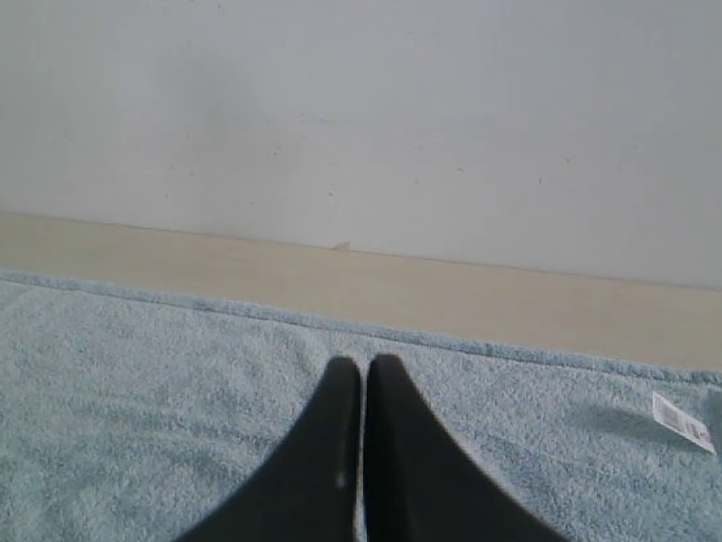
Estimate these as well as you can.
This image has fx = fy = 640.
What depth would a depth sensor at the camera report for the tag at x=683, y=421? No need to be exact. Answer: around 0.44 meters
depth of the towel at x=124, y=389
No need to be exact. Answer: around 0.48 meters
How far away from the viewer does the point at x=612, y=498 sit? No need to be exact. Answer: around 0.39 meters
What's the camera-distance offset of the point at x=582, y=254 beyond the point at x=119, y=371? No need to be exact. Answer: around 0.15 meters
